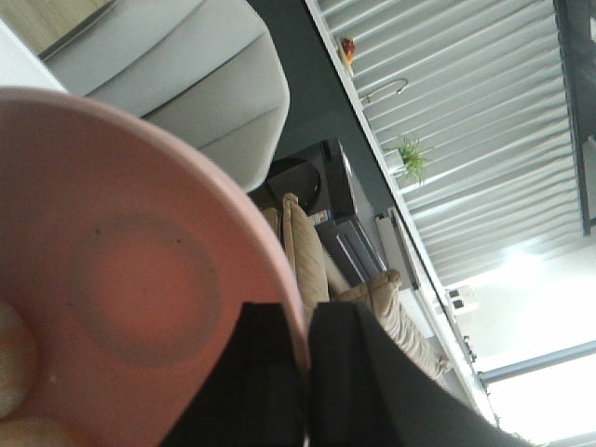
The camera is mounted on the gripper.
Question: What's the depth to the spot at (146, 116)? Round it.
Answer: ~101cm

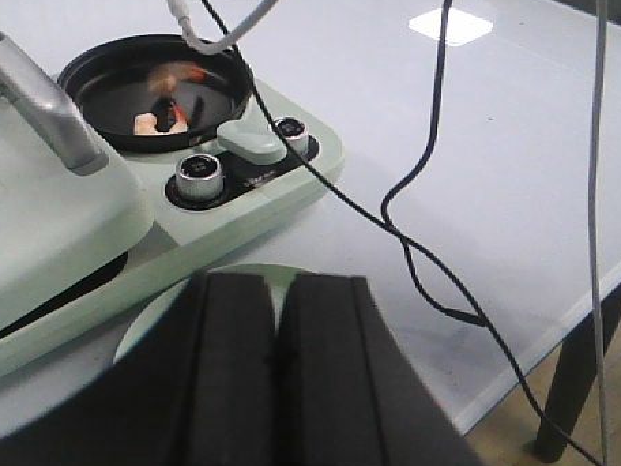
Question: What's the depth to the spot at (339, 64)? Round it.
Answer: ~76cm

